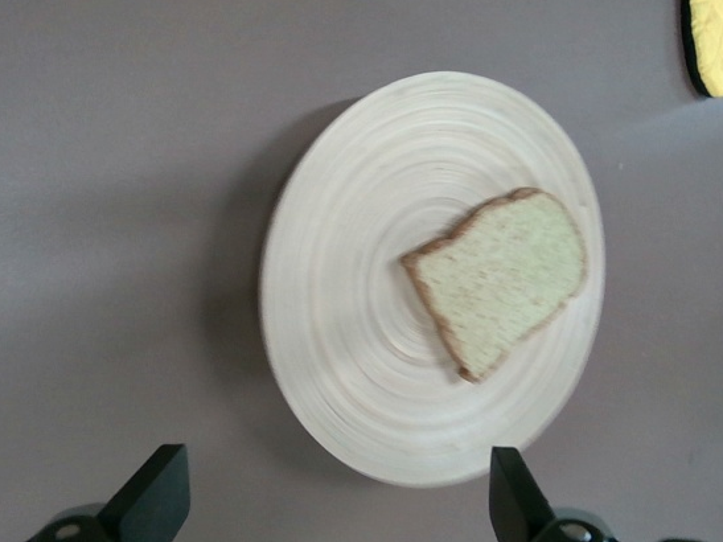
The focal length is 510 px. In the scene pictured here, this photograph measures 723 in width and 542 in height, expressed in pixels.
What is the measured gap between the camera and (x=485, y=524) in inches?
18.07

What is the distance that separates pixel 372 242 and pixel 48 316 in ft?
0.672

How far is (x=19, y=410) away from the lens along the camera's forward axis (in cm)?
28.7

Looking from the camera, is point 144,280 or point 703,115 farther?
point 703,115

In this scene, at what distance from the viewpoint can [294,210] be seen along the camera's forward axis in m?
0.319

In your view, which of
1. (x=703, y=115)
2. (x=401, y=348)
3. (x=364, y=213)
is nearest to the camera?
(x=364, y=213)

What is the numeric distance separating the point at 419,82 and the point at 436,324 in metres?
0.176

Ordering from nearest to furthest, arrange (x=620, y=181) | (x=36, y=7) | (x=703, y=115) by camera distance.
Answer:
(x=36, y=7) < (x=620, y=181) < (x=703, y=115)

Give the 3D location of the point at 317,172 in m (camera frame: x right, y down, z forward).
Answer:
(-0.027, -0.062, 0.324)

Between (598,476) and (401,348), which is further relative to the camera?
(598,476)

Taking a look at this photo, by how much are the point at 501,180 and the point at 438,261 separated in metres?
0.091

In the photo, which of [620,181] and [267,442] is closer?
[267,442]

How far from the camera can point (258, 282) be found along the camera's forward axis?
34.8 cm

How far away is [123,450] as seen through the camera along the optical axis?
0.314 metres

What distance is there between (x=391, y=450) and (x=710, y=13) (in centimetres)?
54.6

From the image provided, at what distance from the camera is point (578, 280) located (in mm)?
425

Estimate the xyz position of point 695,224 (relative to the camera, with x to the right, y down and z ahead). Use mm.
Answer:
(380, -53, 571)

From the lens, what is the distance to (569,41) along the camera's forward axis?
0.462 meters

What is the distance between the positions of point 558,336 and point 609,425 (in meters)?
0.166

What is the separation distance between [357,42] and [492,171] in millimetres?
140

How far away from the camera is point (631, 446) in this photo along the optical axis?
21.58 inches

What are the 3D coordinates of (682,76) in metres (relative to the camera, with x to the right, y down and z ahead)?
(0.343, -0.208, 0.541)

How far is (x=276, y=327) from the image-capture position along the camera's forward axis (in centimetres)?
32.0
